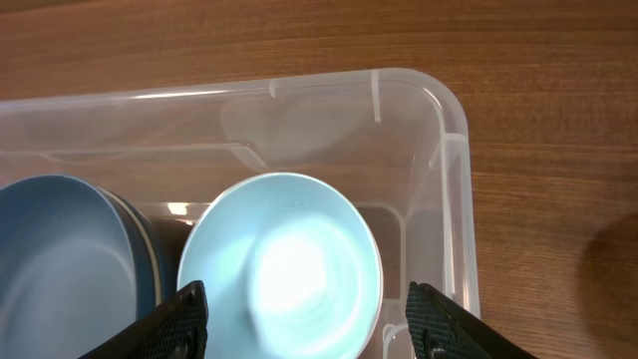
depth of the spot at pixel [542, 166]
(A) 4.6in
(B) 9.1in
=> B
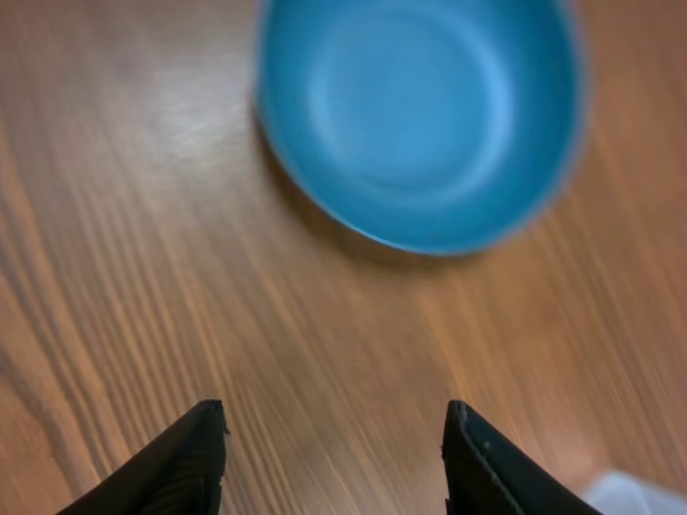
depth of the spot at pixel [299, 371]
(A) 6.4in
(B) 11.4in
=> B
